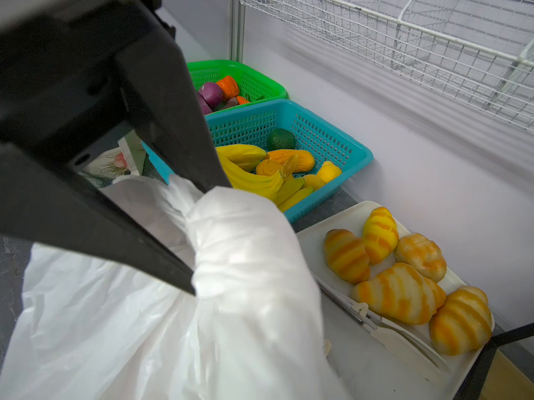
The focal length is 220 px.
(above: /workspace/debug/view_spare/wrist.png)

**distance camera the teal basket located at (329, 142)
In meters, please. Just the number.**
0.491

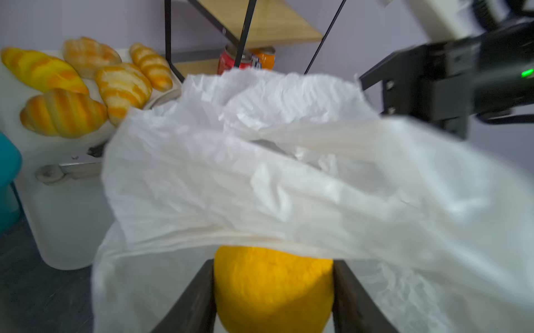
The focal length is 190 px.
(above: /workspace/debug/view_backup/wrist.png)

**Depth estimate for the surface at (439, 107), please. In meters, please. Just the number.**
0.131

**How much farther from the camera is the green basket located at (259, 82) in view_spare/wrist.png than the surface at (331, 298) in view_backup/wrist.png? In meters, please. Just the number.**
0.566

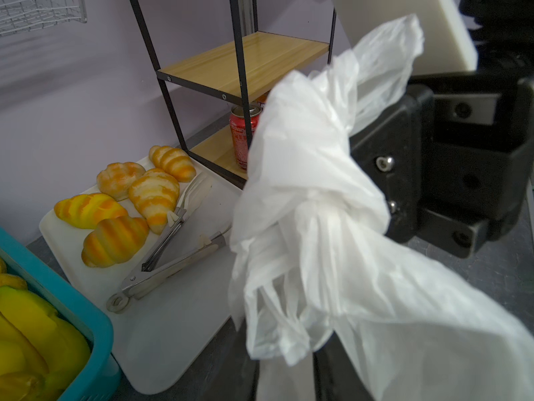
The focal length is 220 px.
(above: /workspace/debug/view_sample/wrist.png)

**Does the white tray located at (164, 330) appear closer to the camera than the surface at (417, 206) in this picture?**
No.

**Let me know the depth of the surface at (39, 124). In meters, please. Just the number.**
0.394

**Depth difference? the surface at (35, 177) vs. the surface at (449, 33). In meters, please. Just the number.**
0.335

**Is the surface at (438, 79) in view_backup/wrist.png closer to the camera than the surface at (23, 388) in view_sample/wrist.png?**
Yes.

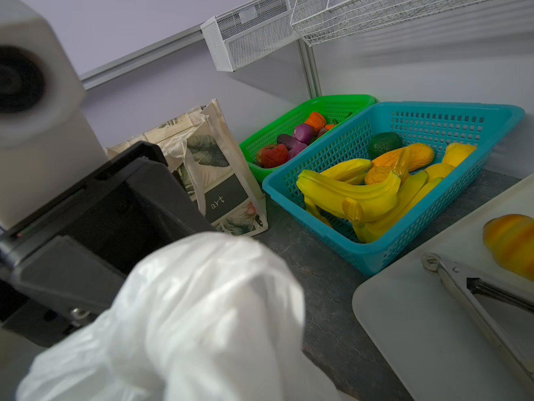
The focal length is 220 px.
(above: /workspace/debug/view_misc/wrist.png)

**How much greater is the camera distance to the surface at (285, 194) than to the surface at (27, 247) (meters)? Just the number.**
0.372

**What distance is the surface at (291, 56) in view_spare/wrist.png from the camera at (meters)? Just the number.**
0.555

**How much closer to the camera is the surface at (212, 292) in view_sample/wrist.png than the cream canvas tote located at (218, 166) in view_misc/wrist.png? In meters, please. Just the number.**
0.095

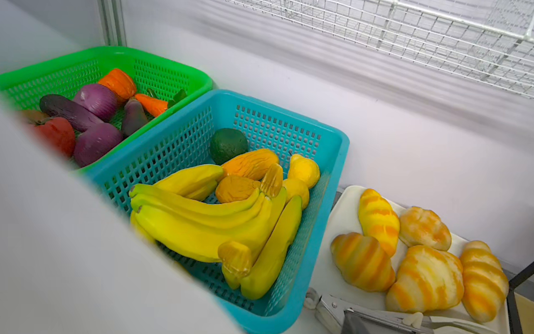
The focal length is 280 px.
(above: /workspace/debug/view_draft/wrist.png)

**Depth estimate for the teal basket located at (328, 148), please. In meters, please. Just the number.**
0.485

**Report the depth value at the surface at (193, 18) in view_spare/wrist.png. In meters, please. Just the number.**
0.590

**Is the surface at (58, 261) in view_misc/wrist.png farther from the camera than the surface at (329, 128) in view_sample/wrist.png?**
Yes.

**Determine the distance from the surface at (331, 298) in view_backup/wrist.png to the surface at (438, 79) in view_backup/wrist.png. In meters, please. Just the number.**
0.152

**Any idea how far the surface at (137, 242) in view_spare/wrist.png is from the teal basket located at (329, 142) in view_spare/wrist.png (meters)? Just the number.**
0.472

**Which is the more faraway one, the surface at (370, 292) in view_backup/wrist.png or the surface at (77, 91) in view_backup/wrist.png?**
surface at (77, 91) in view_backup/wrist.png

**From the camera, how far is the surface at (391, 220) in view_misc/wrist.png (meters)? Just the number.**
0.348

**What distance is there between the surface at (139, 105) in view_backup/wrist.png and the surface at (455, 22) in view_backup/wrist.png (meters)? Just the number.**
0.422

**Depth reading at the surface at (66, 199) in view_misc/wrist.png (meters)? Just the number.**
0.111

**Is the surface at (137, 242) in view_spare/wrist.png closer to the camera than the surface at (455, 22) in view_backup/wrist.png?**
Yes.

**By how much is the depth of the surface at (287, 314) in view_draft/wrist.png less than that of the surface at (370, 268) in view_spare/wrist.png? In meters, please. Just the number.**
0.142

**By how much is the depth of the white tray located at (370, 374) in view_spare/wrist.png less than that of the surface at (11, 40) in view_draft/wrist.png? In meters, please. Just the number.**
0.204

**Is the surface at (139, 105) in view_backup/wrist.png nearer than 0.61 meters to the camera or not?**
Yes.

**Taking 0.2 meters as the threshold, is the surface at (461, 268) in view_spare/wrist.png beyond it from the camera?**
Yes.

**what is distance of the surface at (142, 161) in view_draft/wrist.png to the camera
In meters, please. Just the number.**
0.382

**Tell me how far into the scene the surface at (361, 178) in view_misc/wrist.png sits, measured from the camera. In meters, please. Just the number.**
0.463

